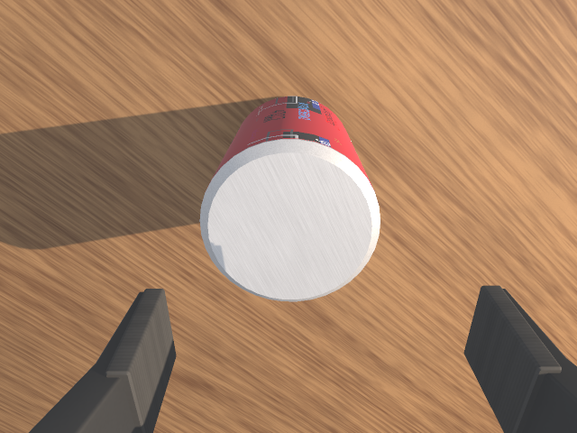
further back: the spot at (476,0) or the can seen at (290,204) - the spot at (476,0)
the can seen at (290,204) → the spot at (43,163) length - 7.8 in
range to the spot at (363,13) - 9.1 in
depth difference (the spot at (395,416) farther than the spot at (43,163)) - 3.7 in
